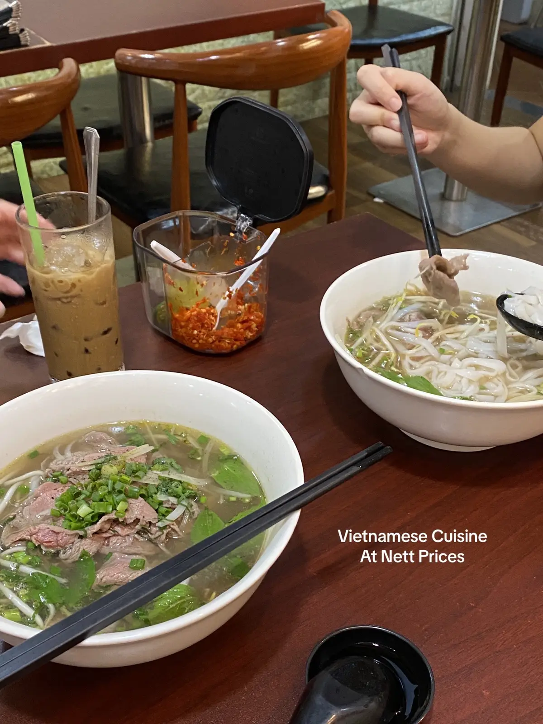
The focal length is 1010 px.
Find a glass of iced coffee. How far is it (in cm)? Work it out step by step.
Position in the image: (73, 284)
Edge pixels: (60, 192), (86, 373)
Size in the image = sqrt((86 - 60)^2 + (373 - 192)^2) = 183 px
Real size: about 14.1 cm
Depth = focal length * real size / size in the image = 1010 * 14.1 / 183 = 77.8 cm
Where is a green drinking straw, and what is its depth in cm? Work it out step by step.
Position in the image: (27, 200)
Edge pixels: (16, 140), (40, 265)
Size in the image = sqrt((40 - 16)^2 + (265 - 140)^2) = 127 px
Real size: about 9.2 cm
Depth = focal length * real size / size in the image = 1010 * 9.2 / 127 = 73.2 cm
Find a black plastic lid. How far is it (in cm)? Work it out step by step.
Position in the image: (258, 159)
Edge pixels: (224, 101), (291, 216)
Size in the image = sqrt((291 - 224)^2 + (216 - 101)^2) = 133 px
Real size: about 12.0 cm
Depth = focal length * real size / size in the image = 1010 * 12.0 / 133 = 91.1 cm
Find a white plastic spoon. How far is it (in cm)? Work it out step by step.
Position in the image: (245, 273)
Edge pixels: (213, 329), (278, 229)
Size in the image = sqrt((278 - 213)^2 + (329 - 229)^2) = 119 px
Real size: about 10.1 cm
Depth = focal length * real size / size in the image = 1010 * 10.1 / 119 = 85.7 cm
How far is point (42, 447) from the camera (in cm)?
71.6
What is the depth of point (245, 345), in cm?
86.3
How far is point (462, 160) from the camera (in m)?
1.058
